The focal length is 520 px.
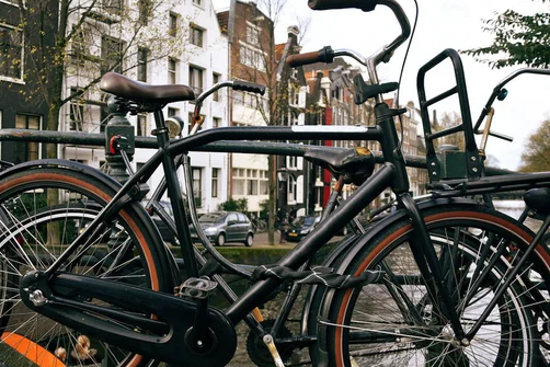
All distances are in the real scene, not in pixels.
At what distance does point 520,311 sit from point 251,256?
4.84 feet

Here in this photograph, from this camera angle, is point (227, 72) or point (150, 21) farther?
point (227, 72)

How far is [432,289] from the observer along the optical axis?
1.87 m

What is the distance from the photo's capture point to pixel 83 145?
2.37 m

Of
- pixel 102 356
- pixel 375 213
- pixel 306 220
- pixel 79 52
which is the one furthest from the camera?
pixel 306 220

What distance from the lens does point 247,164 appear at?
32.6 m

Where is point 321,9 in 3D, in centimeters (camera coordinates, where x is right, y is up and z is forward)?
(16, 59, 178)

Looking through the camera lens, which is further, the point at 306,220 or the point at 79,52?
the point at 306,220

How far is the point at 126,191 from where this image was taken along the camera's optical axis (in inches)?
74.1

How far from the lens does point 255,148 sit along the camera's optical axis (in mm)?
2315

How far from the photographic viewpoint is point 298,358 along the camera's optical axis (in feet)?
7.79

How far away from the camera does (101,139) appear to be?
222 centimetres

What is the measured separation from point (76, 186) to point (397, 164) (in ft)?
3.87

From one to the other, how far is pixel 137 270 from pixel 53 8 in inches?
597

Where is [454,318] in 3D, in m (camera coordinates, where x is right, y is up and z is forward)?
(0.63, -0.47, 1.83)

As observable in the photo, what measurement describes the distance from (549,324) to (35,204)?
6.50 ft

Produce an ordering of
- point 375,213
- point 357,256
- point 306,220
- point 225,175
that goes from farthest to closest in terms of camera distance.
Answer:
point 225,175 → point 306,220 → point 375,213 → point 357,256

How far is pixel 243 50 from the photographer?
2985cm

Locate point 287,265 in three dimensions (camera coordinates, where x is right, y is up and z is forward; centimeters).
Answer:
(4, -29, 181)

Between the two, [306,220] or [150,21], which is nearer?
[150,21]

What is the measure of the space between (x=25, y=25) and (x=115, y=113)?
12749 mm

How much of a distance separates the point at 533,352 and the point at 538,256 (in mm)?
339

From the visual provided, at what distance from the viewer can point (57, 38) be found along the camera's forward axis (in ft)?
44.3
